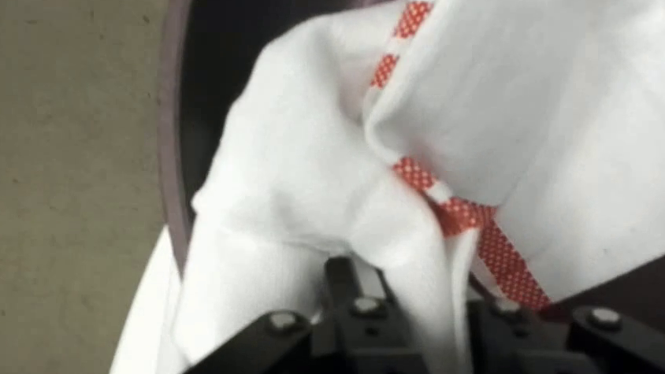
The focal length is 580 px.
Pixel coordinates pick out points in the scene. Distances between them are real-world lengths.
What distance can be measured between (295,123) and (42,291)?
1.22 metres

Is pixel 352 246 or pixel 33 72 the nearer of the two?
pixel 352 246

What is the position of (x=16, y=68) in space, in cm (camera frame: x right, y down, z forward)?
(-68.2, -25.6, 120.8)

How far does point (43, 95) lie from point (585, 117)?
1233 millimetres

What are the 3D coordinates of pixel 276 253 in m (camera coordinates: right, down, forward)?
(-0.014, 0.017, 0.146)

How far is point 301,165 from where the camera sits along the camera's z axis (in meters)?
0.14

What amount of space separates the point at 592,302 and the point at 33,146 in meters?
1.25

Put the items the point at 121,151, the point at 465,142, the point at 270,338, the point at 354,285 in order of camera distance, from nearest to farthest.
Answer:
the point at 270,338
the point at 354,285
the point at 465,142
the point at 121,151

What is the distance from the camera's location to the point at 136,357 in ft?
0.74

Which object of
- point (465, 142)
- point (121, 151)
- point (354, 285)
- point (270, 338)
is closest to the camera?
point (270, 338)

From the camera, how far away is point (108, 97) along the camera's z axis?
1146mm

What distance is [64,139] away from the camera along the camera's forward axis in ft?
3.85

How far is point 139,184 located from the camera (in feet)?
3.68

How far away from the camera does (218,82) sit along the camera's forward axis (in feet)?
0.58

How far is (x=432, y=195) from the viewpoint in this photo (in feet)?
0.49

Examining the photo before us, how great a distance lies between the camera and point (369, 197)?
14.4 cm

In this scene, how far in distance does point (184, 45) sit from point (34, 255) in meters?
1.20

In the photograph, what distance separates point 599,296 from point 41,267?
4.032ft

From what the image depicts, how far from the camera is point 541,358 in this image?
105 mm

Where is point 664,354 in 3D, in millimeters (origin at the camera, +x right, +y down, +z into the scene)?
(63, 32, 116)

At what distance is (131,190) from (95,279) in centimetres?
20.2

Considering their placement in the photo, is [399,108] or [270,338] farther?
[399,108]
